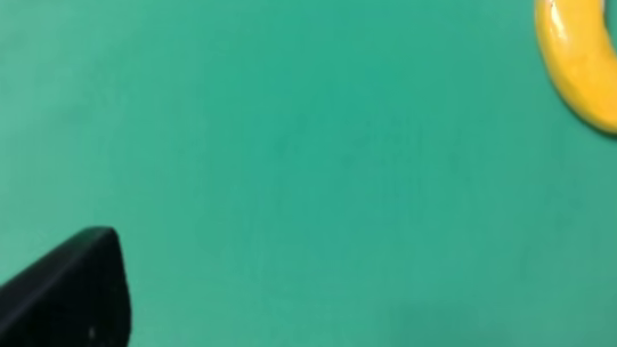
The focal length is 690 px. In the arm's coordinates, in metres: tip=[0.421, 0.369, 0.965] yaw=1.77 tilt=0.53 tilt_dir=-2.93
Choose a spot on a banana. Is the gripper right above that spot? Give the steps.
Banana: at (586, 70)
Going straight down, the gripper lands at: (380, 215)
Gap right in the picture ≈ 0.100 m
Gap up in the picture ≈ 0.069 m
Picture right, in the arm's axes = (cos(yaw), sin(yaw)) = (cos(1.77), sin(1.77)) = (-0.198, 0.980)
Picture up, in the arm's axes = (-sin(yaw), cos(yaw)) = (-0.980, -0.198)
Move = gap right × picture right + gap up × picture up = 0.100 × (-0.198, 0.980) + 0.069 × (-0.980, -0.198) = (-0.087, 0.084) m
Goal = tip + move = (0.421, 0.369) + (-0.087, 0.084) = (0.334, 0.453) m
Distance to move = √((-0.087)² + 0.084²) = 0.121 m
Lined up (within 0.02 m)? 0.121 ≥ 0.02, so no
